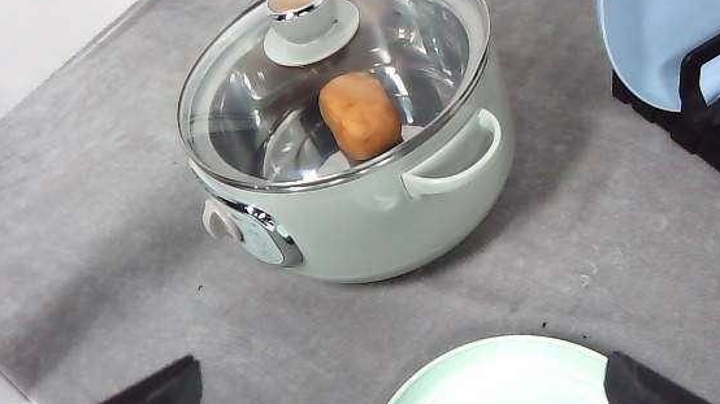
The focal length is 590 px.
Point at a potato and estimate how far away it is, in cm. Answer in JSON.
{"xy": [359, 113], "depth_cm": 44.9}
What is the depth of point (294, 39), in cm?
39.2
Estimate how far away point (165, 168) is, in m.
0.629
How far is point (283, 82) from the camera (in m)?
0.493
